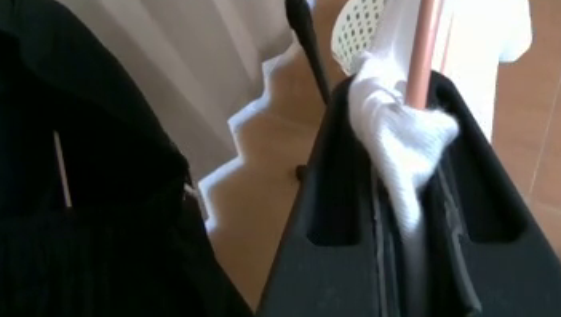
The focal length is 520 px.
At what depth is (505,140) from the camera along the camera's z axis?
1.27m

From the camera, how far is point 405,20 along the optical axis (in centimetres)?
12.8

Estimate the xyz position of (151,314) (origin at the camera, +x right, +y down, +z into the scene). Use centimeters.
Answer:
(-8.5, 10.3, 37.1)

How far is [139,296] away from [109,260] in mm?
34

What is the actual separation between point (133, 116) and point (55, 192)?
88 mm

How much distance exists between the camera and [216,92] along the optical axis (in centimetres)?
126.8

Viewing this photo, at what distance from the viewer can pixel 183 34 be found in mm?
1061

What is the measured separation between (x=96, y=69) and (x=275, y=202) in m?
0.93

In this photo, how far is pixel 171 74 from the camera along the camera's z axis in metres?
1.08

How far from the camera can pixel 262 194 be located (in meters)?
1.40

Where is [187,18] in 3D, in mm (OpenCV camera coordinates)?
(-183, -282, 1050)

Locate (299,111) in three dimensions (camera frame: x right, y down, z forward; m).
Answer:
(0.056, -0.134, 1.456)

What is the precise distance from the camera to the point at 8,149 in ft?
1.33

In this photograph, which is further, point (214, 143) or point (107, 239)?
point (214, 143)

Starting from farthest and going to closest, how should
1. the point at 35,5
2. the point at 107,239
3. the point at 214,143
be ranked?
the point at 214,143 → the point at 35,5 → the point at 107,239

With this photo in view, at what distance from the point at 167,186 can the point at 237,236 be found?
3.214ft

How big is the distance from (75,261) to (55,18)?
254 millimetres

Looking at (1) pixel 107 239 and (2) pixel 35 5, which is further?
(2) pixel 35 5

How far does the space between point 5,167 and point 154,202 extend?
0.11m

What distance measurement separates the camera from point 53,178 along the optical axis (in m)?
0.44

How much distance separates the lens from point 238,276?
133.7cm

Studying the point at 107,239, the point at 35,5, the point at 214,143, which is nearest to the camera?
the point at 107,239
